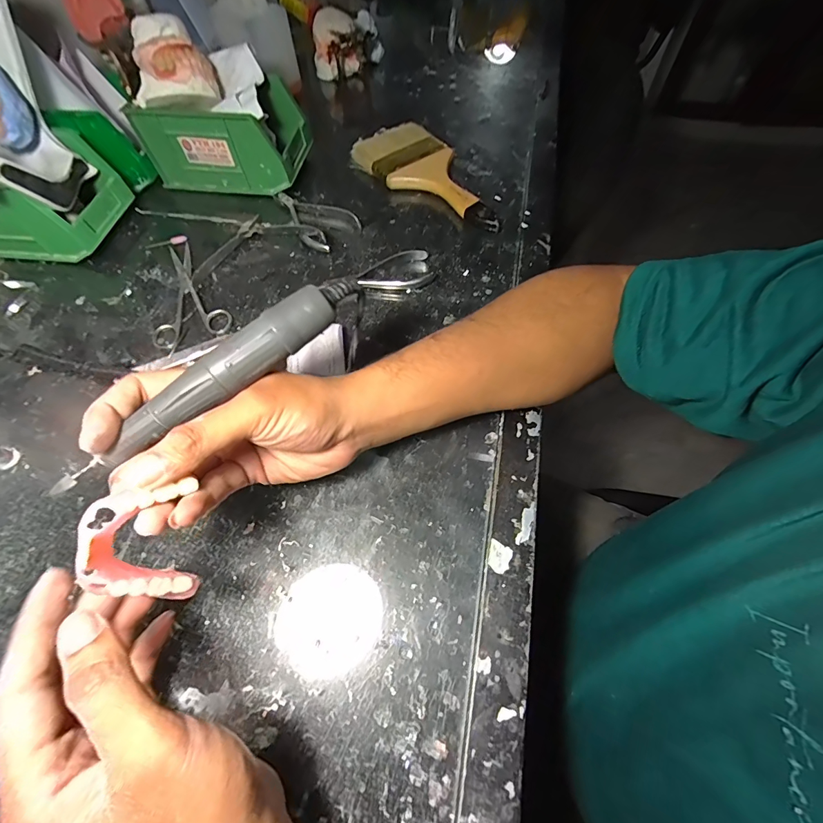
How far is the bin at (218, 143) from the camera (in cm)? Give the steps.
Edge pixels: (150, 160), (309, 127)
Real size parallel to the image plane ≈ 19.5 cm
Apparent size = √((309 - 150)² + (160 - 127)²) = 162 px
Focal length ≈ 390 px
Depth = focal length × real size / apparent size = 390 × 19.5 / 162 = 46.9 cm
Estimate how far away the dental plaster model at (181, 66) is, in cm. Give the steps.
Edge pixels: (165, 13), (165, 106)
Real size parallel to the image plane ≈ 9.7 cm
Apparent size = 106 - 13 = 93 px
Depth = focal length × real size / apparent size = 390 × 9.7 / 93 = 40.7 cm
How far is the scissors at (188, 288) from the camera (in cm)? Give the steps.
Edge pixels: (169, 243), (169, 355)
Real size parallel to the image plane ≈ 11.5 cm
Apparent size = 355 - 243 = 112 px
Depth = focal length × real size / apparent size = 390 × 11.5 / 112 = 40.0 cm
